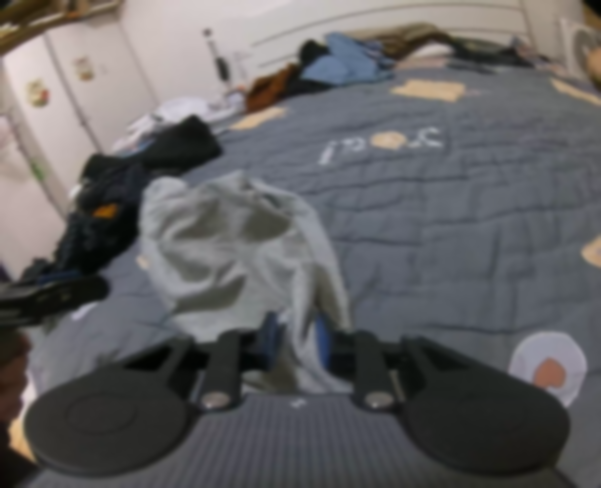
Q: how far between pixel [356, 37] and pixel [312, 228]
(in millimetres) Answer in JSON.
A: {"value_mm": 1251}
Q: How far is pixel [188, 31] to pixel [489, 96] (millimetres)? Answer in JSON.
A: {"value_mm": 2112}
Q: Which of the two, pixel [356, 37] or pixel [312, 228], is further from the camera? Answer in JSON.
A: {"value": "pixel [356, 37]"}
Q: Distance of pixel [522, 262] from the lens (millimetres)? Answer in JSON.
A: {"value_mm": 182}
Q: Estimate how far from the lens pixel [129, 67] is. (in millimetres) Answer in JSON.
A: {"value_mm": 1711}
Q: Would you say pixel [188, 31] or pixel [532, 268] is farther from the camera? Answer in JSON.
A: {"value": "pixel [188, 31]"}
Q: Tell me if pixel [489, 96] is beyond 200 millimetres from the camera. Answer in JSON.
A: {"value": true}
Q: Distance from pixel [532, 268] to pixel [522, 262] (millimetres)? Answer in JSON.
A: {"value_mm": 12}
